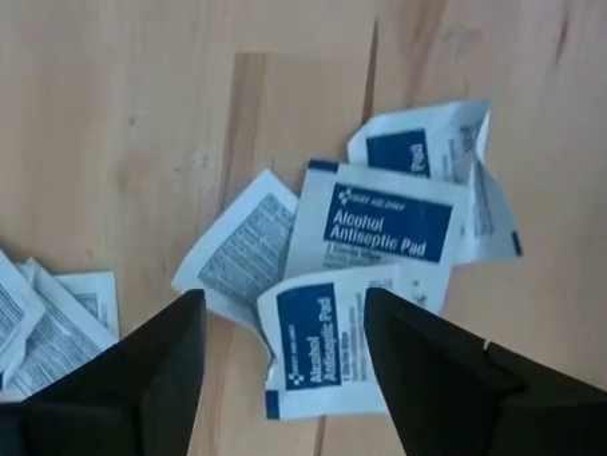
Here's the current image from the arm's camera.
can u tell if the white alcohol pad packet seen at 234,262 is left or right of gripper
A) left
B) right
A)

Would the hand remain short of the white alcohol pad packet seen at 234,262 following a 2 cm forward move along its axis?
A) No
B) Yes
B)

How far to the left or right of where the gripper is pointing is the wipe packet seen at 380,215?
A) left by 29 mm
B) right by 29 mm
B)

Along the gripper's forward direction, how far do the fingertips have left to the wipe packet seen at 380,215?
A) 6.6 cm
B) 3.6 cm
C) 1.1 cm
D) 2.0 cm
B)

